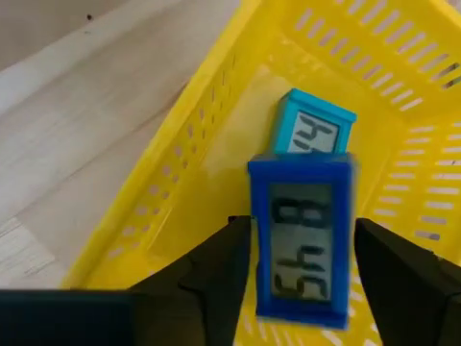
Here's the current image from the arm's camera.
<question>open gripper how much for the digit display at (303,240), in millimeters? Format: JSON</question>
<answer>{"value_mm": 21}</answer>
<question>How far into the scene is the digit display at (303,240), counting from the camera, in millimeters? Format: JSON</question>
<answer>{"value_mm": 106}</answer>
